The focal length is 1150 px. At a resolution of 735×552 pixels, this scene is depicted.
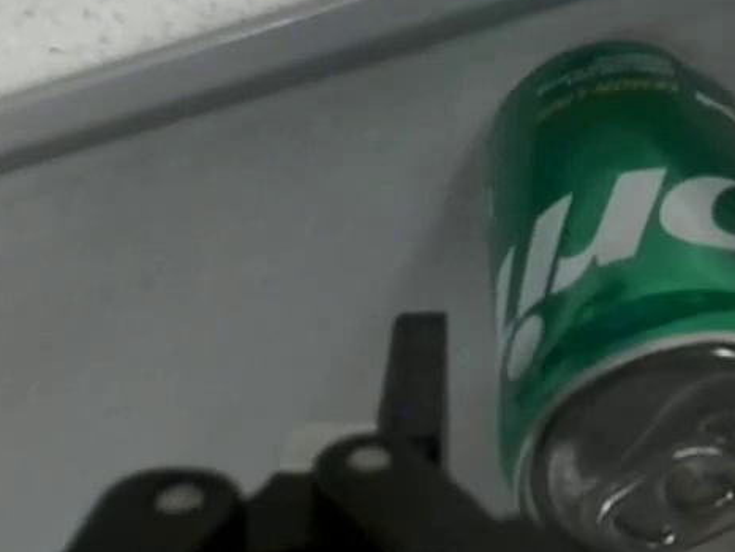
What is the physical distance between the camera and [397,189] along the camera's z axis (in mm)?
262

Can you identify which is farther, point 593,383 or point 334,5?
point 334,5

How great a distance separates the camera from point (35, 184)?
26.7 cm

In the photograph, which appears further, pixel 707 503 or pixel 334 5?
pixel 334 5

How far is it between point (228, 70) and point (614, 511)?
4.80 inches

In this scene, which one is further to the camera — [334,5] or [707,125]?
[334,5]

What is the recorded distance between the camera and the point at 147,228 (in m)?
0.272

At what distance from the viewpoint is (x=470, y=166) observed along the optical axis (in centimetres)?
25.7

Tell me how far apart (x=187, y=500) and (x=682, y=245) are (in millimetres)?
84

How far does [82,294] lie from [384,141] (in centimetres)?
8.3

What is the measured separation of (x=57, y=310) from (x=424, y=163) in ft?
0.319

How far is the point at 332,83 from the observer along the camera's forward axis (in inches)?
9.80

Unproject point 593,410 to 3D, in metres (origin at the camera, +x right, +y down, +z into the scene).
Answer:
(0.031, 0.018, 0.156)

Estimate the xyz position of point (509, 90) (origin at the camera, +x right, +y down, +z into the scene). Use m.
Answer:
(0.031, -0.040, 0.247)

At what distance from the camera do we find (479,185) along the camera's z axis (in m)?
0.259

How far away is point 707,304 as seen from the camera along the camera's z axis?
0.154 meters

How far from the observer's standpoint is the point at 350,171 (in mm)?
260

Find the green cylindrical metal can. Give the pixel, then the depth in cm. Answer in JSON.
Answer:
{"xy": [652, 193], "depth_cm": 17.7}

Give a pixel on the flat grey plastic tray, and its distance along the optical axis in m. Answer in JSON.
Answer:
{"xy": [92, 301], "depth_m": 0.284}
